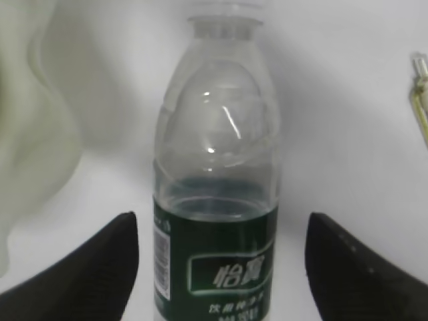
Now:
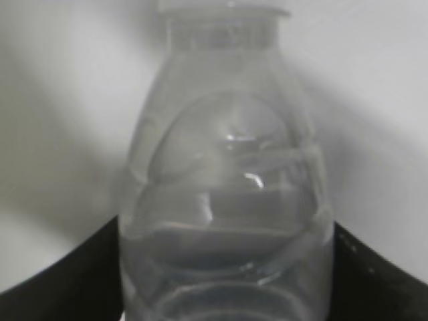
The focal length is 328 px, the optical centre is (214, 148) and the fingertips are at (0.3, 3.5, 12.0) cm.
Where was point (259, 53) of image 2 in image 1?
[243, 43]
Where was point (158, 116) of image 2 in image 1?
[183, 73]
